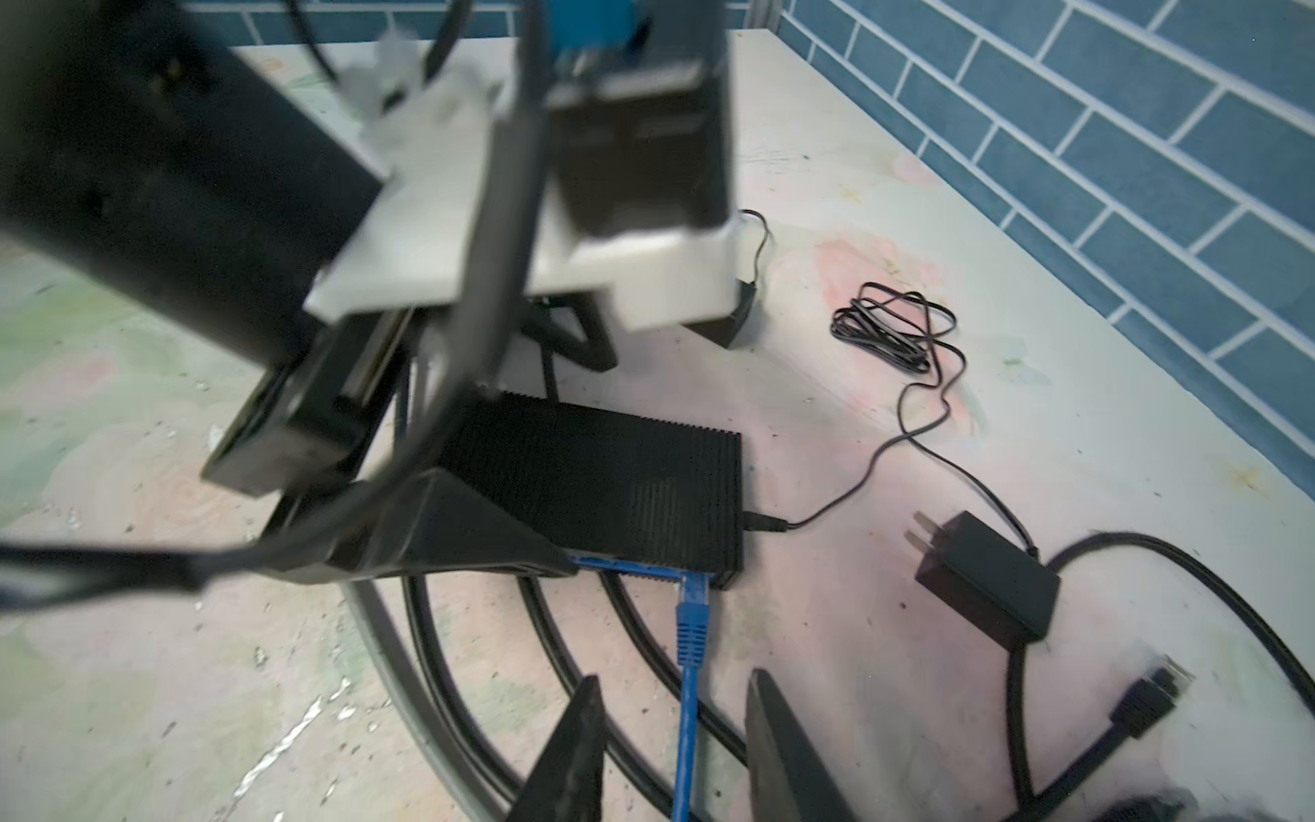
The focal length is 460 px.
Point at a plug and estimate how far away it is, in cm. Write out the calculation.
Pixel: (979, 572)
Edges: (955, 609), (1005, 538)
Apparent span = sqrt((1005 - 955)^2 + (609 - 538)^2) = 87 px
Physical span: about 4.0 cm
Distance from the camera = focal length * physical span / apparent span = 460 * 4.0 / 87 = 21.1 cm
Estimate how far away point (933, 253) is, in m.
0.388
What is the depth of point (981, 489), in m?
0.268
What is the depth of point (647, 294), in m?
0.092
